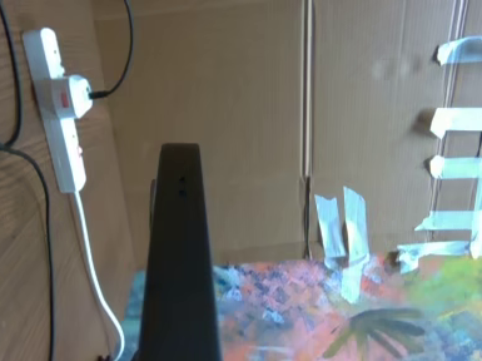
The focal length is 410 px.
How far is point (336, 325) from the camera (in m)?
1.149
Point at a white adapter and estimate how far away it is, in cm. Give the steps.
Pixel: (60, 92)
Endpoints: (47, 28), (85, 181)
Size in the image = sqrt((85 - 47)**2 + (181 - 28)**2) = 158 px
True size ~ 20.3 cm
Distance from the camera = focal length * true size / size in the image = 410 * 20.3 / 158 = 52.7 cm
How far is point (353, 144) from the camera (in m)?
0.946
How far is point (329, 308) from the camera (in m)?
1.127
